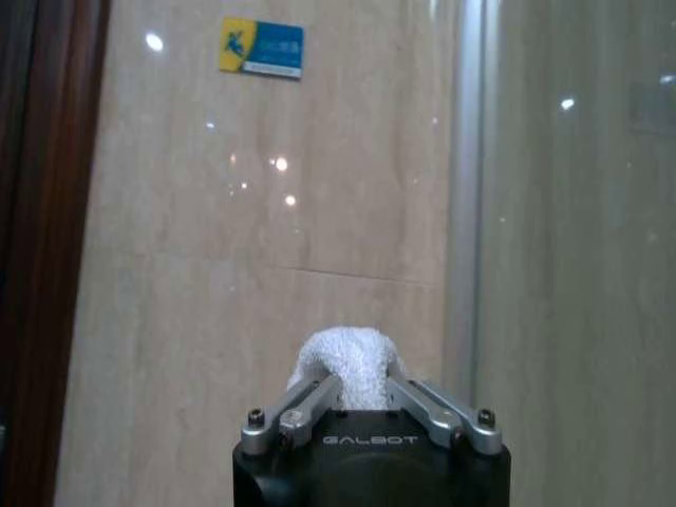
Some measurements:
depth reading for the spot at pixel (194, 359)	45.2 centimetres
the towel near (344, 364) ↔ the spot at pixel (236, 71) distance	42.3 centimetres
